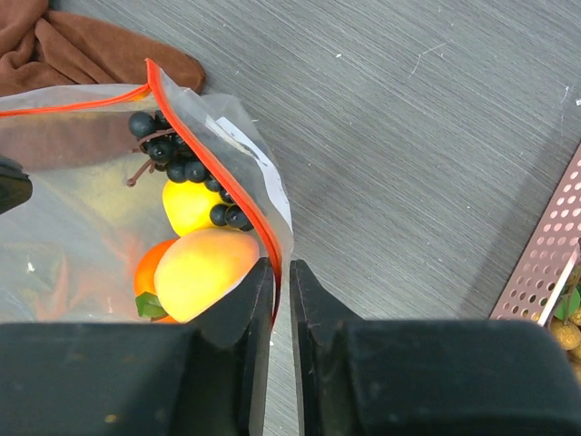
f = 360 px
The bag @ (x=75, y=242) sits 332 mm from the gripper's fingertips.
